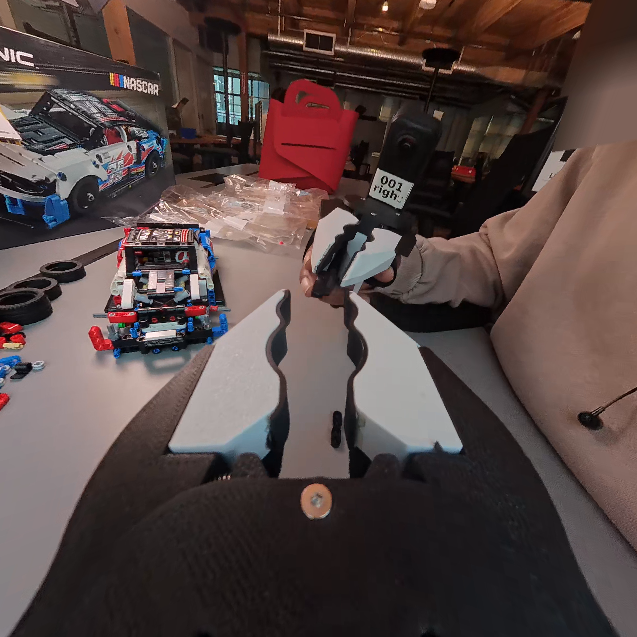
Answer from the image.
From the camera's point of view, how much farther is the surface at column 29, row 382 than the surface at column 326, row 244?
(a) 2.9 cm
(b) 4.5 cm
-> a
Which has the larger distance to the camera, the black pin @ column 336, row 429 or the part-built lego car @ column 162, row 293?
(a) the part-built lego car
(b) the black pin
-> a
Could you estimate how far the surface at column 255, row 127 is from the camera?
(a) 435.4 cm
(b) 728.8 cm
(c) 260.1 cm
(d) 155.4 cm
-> c
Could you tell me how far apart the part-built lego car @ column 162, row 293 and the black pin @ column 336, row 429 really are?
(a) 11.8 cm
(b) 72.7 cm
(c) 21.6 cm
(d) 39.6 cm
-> c
